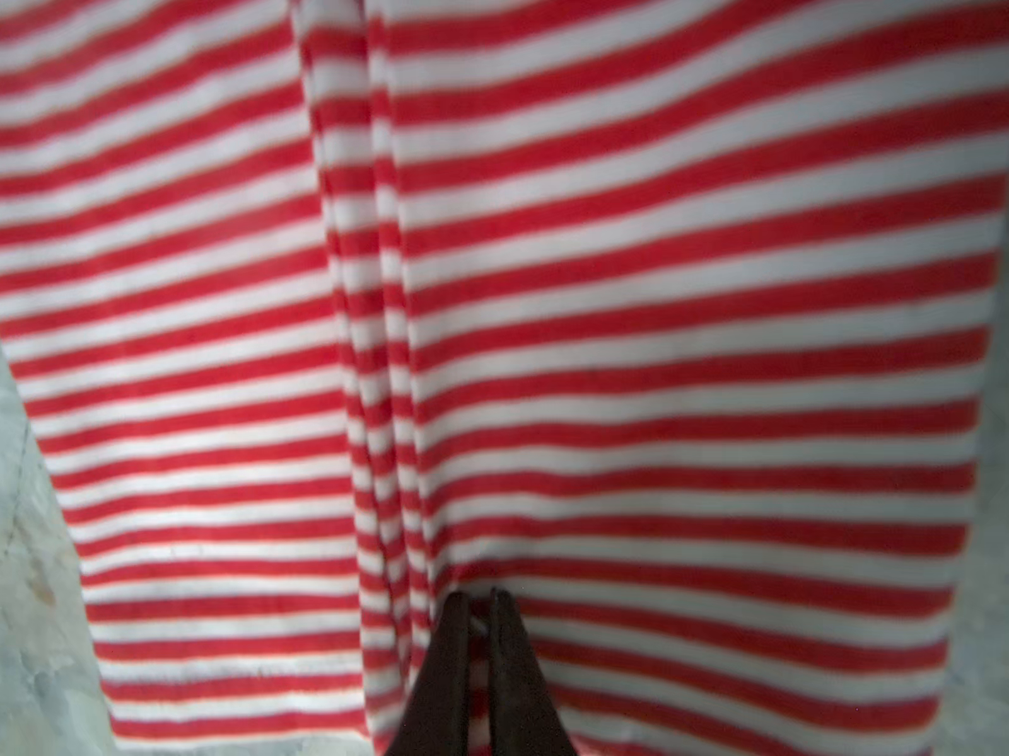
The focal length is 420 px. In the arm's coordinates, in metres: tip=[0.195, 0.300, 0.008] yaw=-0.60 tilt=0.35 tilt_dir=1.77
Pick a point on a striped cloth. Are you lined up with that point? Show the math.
Striped cloth: pixel (474, 295)
Spot straight below the gripper: (469, 616)
Offset right in the picture ≈ -0.001 m
Offset up in the picture ≈ 0.066 m
Picture right, in the arm's axes = (cos(yaw), sin(yaw)) = (cos(-0.60), sin(-0.60)) = (0.825, -0.565)
Picture up, in the arm's axes = (-sin(yaw), cos(yaw)) = (0.565, 0.825)
Move = offset right * picture right + offset up * picture up = -0.001 * (0.825, -0.565) + 0.066 * (0.565, 0.825) = (0.036, 0.055) m
Goal = tip + move = (0.195, 0.300) + (0.036, 0.055) = (0.231, 0.355) m
Length of the move = sqrt(0.036^2 + 0.055^2) = 0.066 m
Lined up (within 0.02 m)? 0.066 >= 0.02, so no
